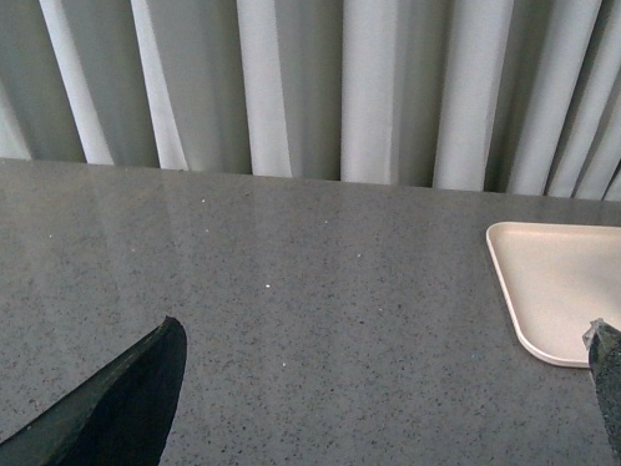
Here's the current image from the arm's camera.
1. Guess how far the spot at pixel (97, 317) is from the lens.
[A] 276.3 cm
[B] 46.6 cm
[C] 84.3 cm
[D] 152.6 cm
B
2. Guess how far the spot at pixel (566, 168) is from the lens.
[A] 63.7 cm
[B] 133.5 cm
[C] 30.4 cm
A
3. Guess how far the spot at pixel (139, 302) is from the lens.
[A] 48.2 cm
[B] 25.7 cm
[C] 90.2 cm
A
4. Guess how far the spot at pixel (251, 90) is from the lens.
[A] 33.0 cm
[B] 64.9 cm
B
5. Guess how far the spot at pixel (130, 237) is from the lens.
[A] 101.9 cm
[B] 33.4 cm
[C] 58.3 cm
C
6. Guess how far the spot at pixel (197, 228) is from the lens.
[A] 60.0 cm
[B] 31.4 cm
A
